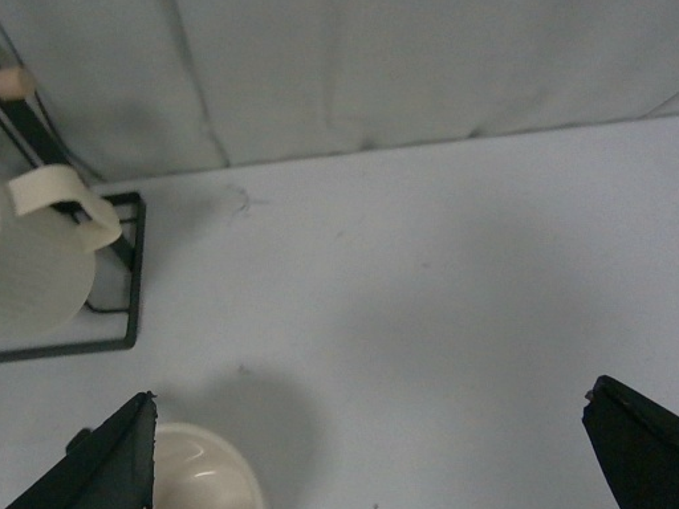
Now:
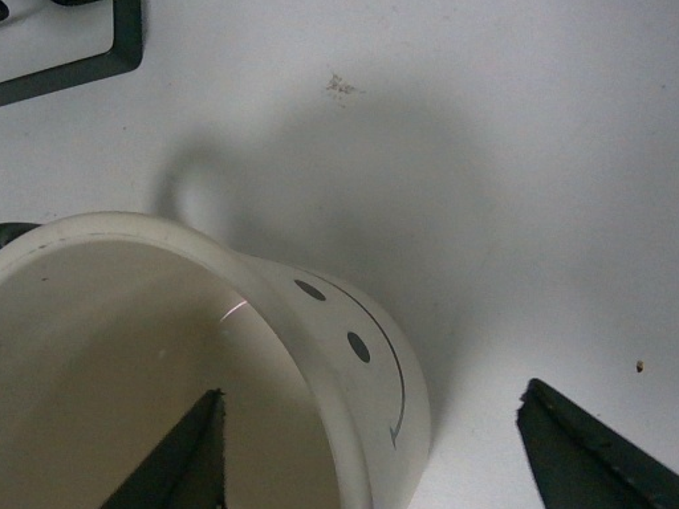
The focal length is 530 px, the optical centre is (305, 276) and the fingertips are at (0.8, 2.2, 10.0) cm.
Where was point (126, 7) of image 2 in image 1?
[134, 318]
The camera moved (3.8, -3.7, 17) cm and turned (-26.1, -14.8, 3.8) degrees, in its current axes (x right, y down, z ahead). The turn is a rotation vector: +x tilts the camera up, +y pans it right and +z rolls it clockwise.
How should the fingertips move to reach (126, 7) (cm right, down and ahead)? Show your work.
In image 1: (134, 318)
Lens distortion: small
Without the rotation = (134, 318) rotated by (26.1, 14.8, -3.8) degrees = (267, 77)
Parallax in x = 267 − 126 = 141 px
Pixels from centre = 267 − 305 = -38 px
Depth = (focal length × move right − pixels from centre × move ahead) / parallax = (530 × 3.8 − (-38) × 17) / 141 = (2014 − (-646)) / 141 = 2660 / 141 = 18.9 cm
Right of the camera ≈ -6.5 cm
Down from the camera ≈ -9.7 cm
Offset = (right, down, depth) − fingertips = (-6.5, -9.7, 18.9) − (0.8, 2.2, 10.0) = (-7.3, -11.9, 8.9) cm
Between the fingers? no
